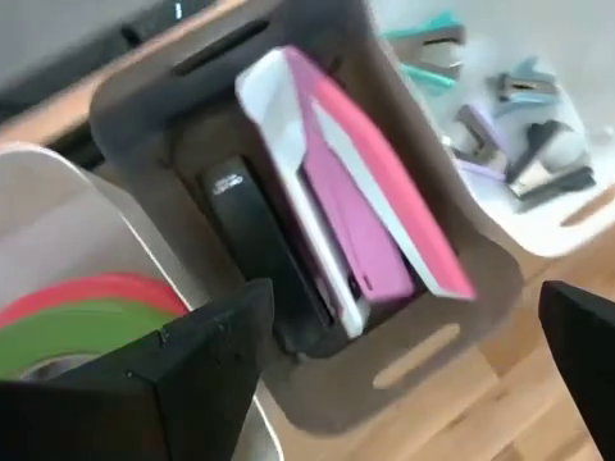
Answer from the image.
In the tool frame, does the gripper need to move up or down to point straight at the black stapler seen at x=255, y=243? down
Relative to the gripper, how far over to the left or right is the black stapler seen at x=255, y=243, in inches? left 2.8 in
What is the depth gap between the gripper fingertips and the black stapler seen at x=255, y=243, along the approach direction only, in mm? about 105 mm
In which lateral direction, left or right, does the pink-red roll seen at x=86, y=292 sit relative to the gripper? left
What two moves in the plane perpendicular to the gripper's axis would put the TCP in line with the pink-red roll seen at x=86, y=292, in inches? left 5.4 in, down 1.3 in
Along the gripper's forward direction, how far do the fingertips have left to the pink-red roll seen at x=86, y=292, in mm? about 67 mm
